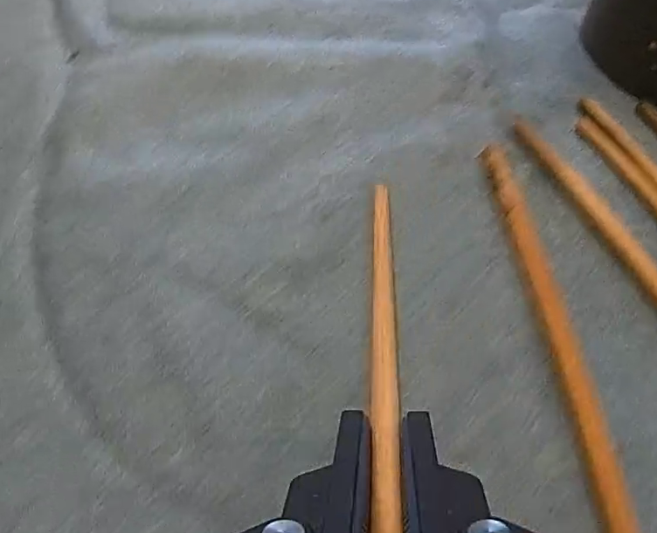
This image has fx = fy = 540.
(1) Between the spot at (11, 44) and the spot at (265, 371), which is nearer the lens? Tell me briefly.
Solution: It's the spot at (265, 371).
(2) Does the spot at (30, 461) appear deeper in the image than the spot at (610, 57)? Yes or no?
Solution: No.
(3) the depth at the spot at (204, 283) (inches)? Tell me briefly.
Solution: 5.9 inches or so.
